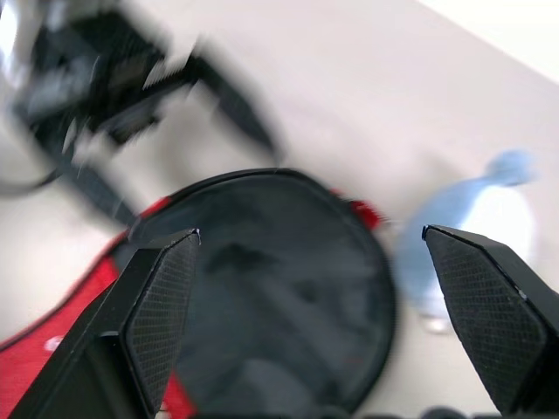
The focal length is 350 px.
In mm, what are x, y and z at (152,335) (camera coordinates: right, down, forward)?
(-24, 25, 70)

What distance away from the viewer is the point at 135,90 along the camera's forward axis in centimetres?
16.7

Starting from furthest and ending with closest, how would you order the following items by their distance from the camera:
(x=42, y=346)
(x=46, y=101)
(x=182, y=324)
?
(x=42, y=346)
(x=46, y=101)
(x=182, y=324)

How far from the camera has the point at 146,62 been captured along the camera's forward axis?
156 millimetres

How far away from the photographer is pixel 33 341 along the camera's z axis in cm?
20.5

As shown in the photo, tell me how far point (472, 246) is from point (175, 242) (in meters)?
0.07

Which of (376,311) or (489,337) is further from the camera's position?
(376,311)

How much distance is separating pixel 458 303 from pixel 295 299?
5.85 inches

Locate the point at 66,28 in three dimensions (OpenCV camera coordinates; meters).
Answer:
(-0.085, -0.075, 0.142)

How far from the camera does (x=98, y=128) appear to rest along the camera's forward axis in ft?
0.54

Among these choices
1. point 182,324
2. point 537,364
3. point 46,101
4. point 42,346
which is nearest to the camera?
point 537,364

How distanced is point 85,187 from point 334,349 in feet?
0.55

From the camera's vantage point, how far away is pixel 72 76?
0.467 feet

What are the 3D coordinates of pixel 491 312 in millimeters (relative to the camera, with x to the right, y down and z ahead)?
(47, 22, 74)

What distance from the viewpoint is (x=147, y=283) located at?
7.0 cm

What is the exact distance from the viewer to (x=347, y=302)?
230 mm

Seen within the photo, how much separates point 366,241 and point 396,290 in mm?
39

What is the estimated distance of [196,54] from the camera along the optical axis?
19.9 centimetres

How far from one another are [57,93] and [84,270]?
0.13 meters

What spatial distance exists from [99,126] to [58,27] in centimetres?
4.2

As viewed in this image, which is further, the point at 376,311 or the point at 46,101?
the point at 376,311

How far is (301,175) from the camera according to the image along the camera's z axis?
0.27 metres

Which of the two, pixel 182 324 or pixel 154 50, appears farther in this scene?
pixel 154 50
